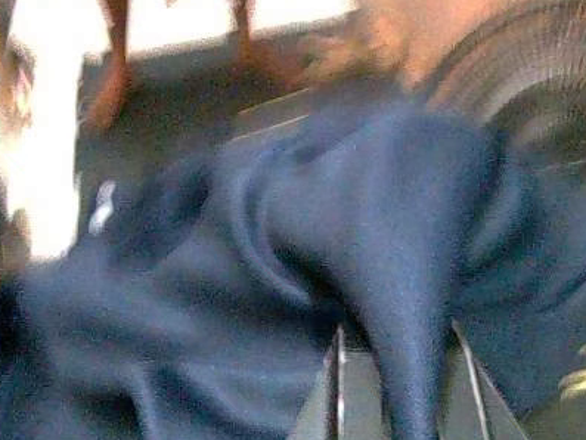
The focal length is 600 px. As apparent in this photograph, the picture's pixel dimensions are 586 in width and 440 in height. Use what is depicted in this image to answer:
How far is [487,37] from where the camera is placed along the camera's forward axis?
56.8 centimetres

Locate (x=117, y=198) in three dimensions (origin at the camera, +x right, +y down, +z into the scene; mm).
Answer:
(-53, -6, 184)

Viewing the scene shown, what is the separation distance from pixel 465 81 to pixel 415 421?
54.6 centimetres

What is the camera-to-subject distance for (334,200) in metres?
0.114

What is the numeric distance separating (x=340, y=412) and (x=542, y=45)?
0.574 m

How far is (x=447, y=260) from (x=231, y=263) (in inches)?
1.90

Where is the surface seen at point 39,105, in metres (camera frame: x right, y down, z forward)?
(-0.534, -0.240, 1.287)

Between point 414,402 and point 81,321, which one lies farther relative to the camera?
point 81,321

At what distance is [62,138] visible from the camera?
3.978 ft

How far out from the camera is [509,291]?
12.2 cm

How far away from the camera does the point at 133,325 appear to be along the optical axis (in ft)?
0.422

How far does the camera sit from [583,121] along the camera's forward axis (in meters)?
0.592

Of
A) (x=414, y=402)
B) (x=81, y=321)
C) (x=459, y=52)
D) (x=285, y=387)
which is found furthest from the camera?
(x=459, y=52)

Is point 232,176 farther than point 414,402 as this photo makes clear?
Yes

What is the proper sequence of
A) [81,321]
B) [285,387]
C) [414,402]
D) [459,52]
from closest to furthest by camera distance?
[414,402] → [285,387] → [81,321] → [459,52]

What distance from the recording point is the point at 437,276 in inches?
3.64

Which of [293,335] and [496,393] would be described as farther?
[293,335]

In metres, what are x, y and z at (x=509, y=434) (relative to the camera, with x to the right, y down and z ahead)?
(0.029, 0.028, 0.076)

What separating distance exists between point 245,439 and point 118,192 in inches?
4.15

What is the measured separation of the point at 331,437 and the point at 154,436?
39 mm

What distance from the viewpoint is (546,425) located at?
0.122m

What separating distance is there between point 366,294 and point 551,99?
0.567m

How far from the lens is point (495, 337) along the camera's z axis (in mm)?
119
